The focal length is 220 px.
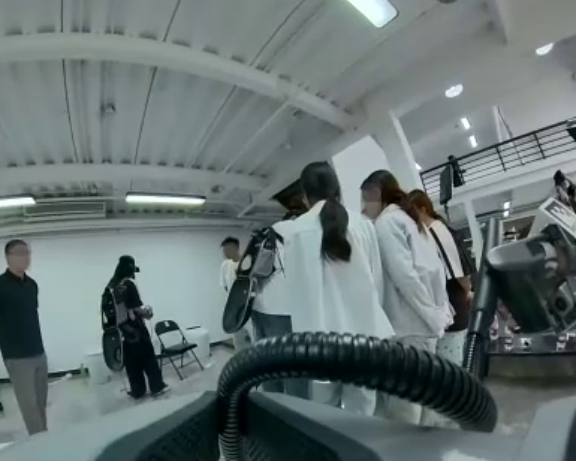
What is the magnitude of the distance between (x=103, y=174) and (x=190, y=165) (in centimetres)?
112.1

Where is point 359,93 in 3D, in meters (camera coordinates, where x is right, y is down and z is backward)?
(0.798, -1.449, -2.356)

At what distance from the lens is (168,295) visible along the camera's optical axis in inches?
131.86

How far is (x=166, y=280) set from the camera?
3414 mm

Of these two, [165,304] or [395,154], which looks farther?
[165,304]

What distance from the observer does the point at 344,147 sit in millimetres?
2842

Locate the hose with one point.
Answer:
(344, 355)

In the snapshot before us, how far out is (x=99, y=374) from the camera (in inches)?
73.48

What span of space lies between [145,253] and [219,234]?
152.9 centimetres

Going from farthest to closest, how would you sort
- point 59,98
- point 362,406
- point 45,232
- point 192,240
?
point 192,240, point 45,232, point 59,98, point 362,406

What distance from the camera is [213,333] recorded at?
3722 mm

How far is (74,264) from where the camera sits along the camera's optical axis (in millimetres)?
2442

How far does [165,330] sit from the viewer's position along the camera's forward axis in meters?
2.517

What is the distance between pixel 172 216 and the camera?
3775mm

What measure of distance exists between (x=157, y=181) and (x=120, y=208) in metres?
1.097

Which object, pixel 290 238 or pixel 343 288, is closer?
pixel 343 288

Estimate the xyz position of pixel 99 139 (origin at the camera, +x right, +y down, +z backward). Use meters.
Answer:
(-1.840, -1.060, -1.807)

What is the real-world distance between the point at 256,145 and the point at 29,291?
2843 millimetres
